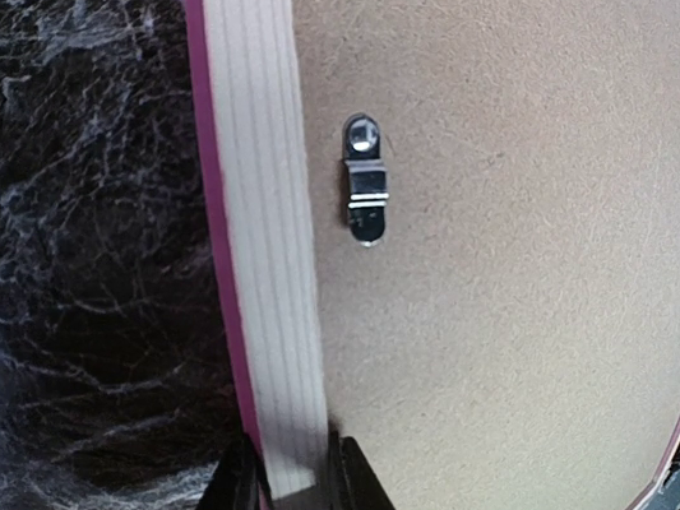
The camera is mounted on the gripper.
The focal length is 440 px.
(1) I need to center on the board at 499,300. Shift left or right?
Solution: right
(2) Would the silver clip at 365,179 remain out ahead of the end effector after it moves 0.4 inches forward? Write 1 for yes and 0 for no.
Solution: 1
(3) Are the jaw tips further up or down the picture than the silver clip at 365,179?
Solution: down
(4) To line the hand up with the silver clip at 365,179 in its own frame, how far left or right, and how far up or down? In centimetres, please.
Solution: right: 1.4 centimetres and up: 6.0 centimetres
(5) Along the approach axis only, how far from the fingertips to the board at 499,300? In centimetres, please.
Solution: about 2.8 centimetres
